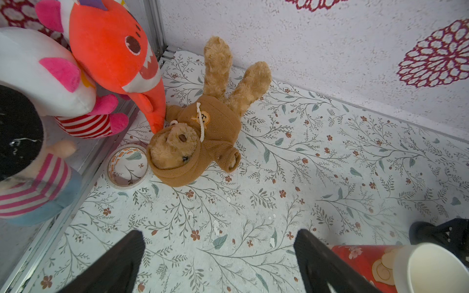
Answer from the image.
Q: If columns are counted from the image's right edge, is the tape roll @ column 127, row 165's column number minus the brown teddy @ column 198, row 137's negative or positive?
A: Positive
Q: Sweeping your eyes across the image from left to right, which do you reach first, the brown teddy @ column 198, row 137 or the tape roll @ column 127, row 165?
A: The tape roll
